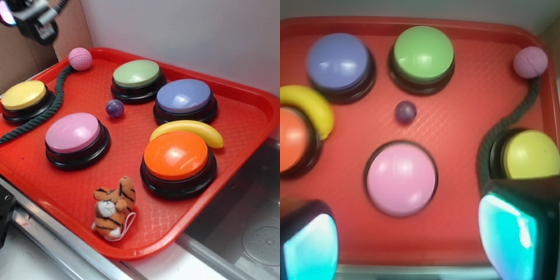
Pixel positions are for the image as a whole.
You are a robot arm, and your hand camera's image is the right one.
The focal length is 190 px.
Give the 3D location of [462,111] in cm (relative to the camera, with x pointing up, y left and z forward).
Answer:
(3.7, -5.5, 25.4)

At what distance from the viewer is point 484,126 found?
254 mm

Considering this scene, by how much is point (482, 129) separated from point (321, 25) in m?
0.25

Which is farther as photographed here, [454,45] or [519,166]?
[454,45]

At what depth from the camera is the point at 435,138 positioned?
0.24 m

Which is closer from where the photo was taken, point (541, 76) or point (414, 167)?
point (414, 167)

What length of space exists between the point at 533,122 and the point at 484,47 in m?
0.13

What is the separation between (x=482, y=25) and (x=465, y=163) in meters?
0.19

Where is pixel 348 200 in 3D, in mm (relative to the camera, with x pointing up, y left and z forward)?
(-71, 84, 220)

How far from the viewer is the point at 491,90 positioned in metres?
0.26

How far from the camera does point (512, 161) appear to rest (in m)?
0.22

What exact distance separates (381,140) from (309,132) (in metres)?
0.08

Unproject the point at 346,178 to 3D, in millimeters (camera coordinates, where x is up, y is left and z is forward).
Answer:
(-46, 88, 225)

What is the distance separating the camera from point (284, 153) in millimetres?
191

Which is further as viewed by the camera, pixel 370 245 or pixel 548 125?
pixel 548 125

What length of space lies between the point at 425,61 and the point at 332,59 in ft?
0.36

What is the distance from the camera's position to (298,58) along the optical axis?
24.2cm

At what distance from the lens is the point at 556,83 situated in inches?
10.41

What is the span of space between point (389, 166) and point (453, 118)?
0.10 meters

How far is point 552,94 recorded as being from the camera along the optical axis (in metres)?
0.26

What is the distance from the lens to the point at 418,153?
0.686ft
